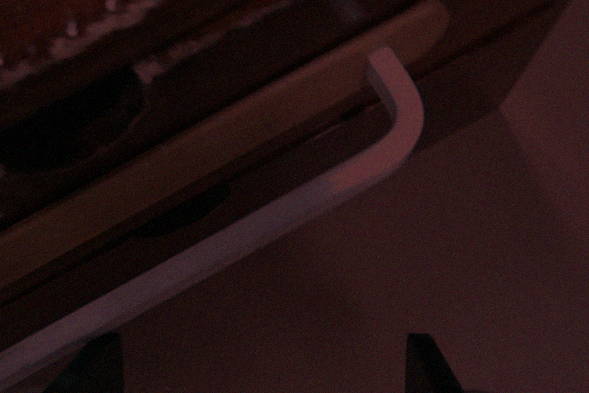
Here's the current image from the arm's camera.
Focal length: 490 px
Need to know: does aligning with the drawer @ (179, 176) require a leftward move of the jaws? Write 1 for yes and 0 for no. 1
